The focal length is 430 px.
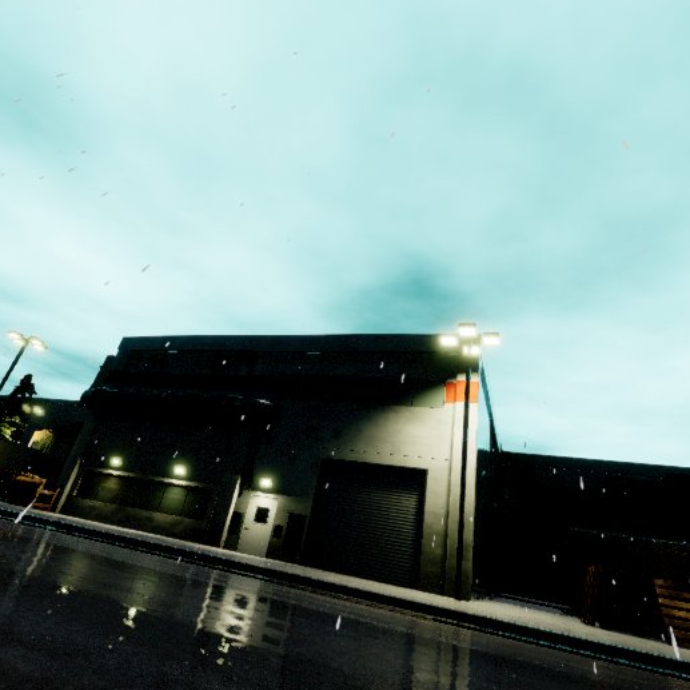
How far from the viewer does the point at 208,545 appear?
20070 mm

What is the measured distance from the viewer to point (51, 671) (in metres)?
3.13

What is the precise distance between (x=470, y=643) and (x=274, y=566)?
7.89 metres

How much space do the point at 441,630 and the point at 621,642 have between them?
16.9 ft

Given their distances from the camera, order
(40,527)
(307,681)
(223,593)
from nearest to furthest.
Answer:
1. (307,681)
2. (223,593)
3. (40,527)

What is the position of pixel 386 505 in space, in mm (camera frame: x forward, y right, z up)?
(18621, 1818, -7000)

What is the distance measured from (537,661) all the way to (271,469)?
15.2 m

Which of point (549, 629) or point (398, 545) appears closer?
point (549, 629)

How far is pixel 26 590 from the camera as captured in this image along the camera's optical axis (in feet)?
18.0

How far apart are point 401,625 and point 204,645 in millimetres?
5308

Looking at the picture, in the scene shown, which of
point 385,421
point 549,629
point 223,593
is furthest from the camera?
point 385,421

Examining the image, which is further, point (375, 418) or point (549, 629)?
point (375, 418)

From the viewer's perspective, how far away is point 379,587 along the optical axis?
13.4 m

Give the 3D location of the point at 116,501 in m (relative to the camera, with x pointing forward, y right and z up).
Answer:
(23.41, -12.14, -8.46)

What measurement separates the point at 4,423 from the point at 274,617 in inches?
2382

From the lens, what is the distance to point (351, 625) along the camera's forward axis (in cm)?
744

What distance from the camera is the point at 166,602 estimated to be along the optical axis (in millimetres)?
6387

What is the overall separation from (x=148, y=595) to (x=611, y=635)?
12.3 m

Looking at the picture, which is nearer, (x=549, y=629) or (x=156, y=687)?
(x=156, y=687)

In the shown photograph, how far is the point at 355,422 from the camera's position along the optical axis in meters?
20.6

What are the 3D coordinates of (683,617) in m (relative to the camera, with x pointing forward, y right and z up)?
(12.75, 10.08, -8.15)

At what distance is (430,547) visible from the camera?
1701cm

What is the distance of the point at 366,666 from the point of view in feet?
16.0
